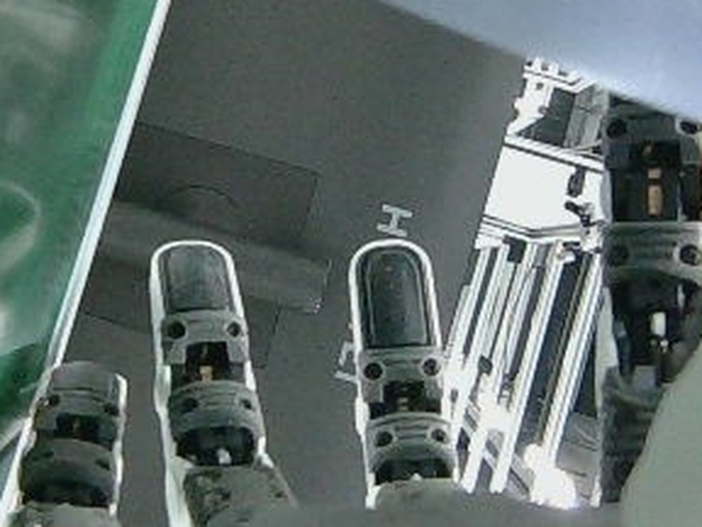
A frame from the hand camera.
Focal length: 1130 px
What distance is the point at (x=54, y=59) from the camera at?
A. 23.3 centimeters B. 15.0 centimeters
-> B. 15.0 centimeters
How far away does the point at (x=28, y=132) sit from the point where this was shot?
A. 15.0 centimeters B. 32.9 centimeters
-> A. 15.0 centimeters
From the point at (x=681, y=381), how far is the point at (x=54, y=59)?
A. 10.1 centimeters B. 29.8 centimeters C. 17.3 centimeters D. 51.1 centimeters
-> A. 10.1 centimeters
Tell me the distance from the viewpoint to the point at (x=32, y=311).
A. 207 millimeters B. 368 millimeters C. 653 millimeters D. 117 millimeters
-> A. 207 millimeters
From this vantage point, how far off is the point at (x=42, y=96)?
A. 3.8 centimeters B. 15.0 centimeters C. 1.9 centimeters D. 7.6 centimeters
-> B. 15.0 centimeters
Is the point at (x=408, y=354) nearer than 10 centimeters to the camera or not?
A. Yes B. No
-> B. No
